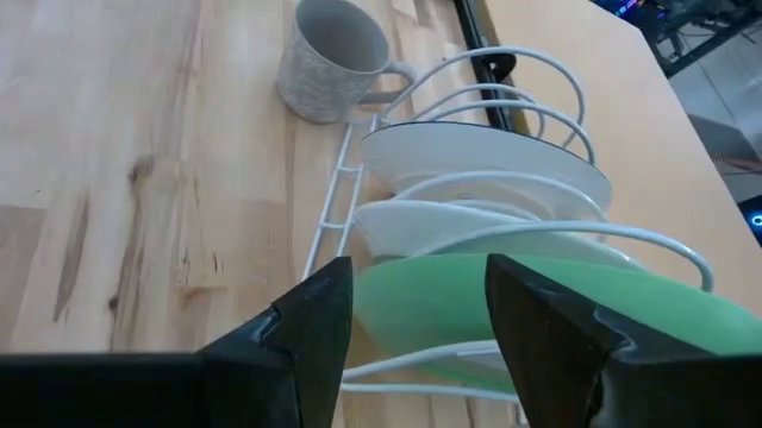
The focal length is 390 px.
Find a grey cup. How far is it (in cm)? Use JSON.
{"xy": [335, 69], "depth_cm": 35.6}
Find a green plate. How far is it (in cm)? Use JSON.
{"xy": [419, 293], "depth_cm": 20.3}
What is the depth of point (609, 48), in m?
1.03
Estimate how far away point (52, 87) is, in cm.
31.7
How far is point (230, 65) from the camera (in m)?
0.41
